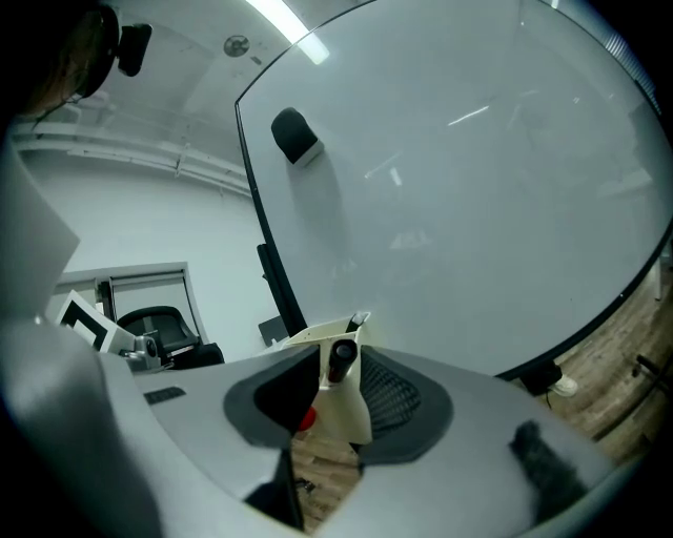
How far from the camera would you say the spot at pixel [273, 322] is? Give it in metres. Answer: Somewhere near 1.598 m.
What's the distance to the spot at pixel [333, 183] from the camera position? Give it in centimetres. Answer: It's roughly 19.8 cm from the lens.
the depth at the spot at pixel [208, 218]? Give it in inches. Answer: About 59.7 in from the camera.
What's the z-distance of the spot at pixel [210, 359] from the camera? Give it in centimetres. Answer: The depth is 52.4 cm.
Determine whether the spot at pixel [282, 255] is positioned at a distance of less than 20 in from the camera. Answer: Yes.
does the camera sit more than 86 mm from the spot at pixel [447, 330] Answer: Yes.
